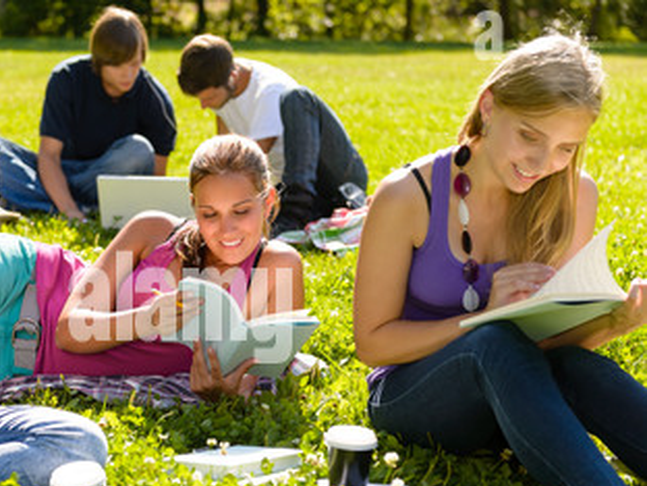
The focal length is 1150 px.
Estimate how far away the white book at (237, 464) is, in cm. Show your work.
Endpoints: (173, 460), (301, 457)
Physical size ≈ 34.7 cm
Size in pixels = √((301 - 173)² + (460 - 457)²) = 128 px
Distance from the camera = focal length · physical size / size in pixels = 1150 · 34.7 / 128 = 311.8 cm
